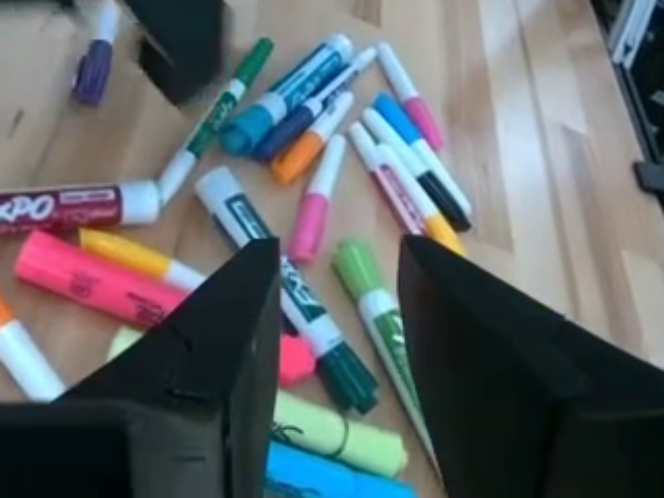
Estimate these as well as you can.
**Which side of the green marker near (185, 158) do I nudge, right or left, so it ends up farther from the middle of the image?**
right

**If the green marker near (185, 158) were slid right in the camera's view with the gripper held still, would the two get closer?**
yes

